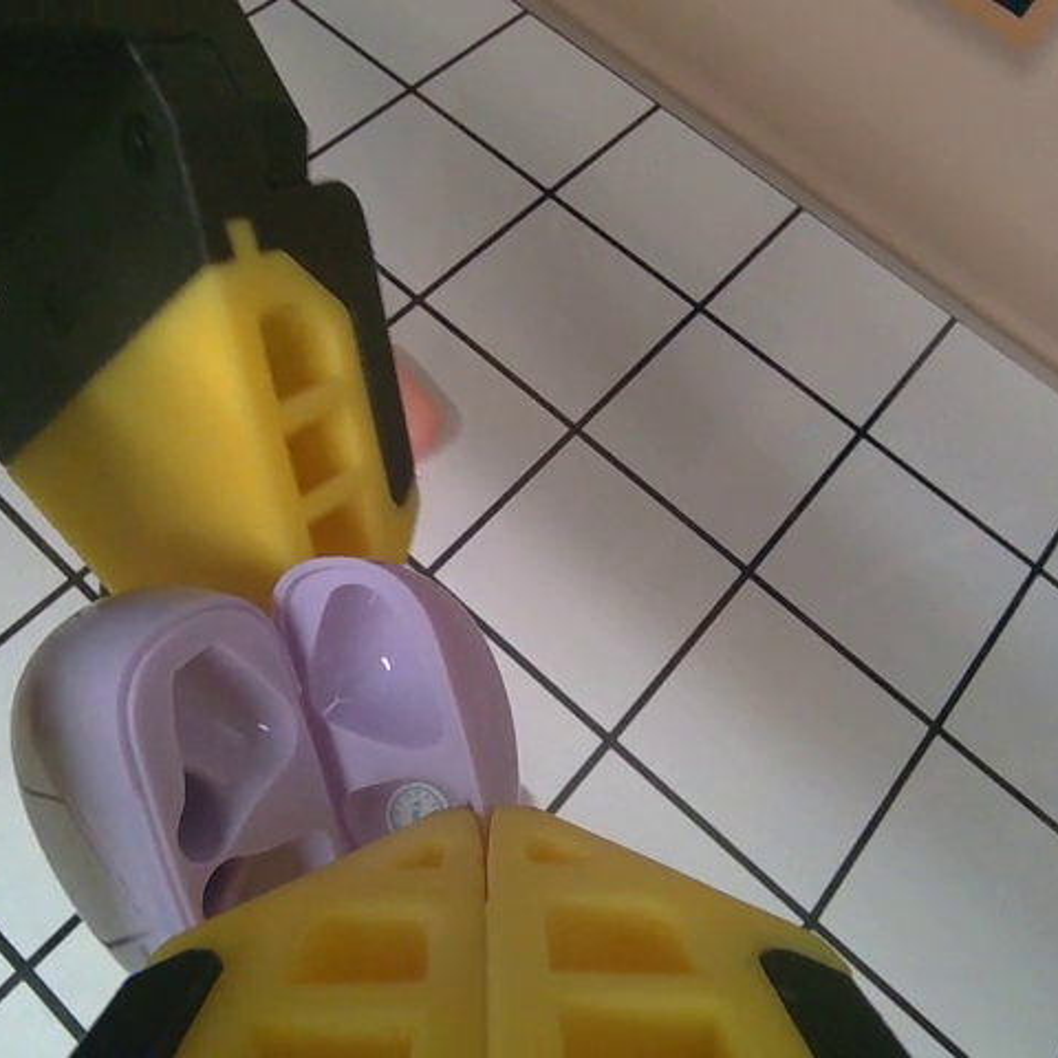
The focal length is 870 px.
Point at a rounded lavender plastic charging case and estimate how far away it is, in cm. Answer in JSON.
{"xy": [210, 748], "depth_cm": 8.7}
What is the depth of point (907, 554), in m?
0.39
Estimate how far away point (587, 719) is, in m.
0.35
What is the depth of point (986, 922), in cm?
33.4
